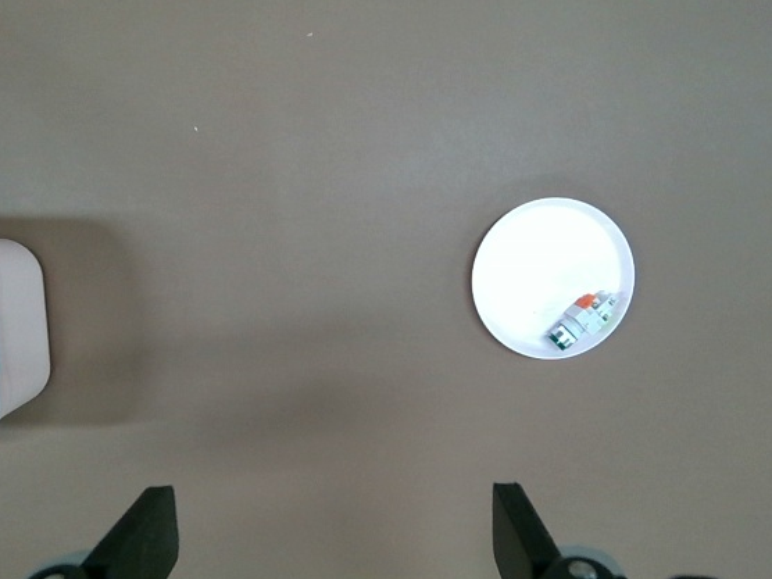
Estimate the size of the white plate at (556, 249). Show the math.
Physical span ≈ 18.5 cm
Edge pixels: (553, 197), (553, 358)
Span in the image = 358 - 197 = 161 px
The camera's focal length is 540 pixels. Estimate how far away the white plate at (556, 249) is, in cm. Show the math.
Distance from the camera = focal length × physical span / span in the image = 540 × 18.5 / 161 = 62.0 cm
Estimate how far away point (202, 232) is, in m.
0.629
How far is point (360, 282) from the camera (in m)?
0.633
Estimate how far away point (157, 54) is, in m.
0.604
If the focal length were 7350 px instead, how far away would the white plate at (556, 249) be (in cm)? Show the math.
Distance from the camera = focal length × physical span / span in the image = 7350 × 18.5 / 161 = 844.6 cm
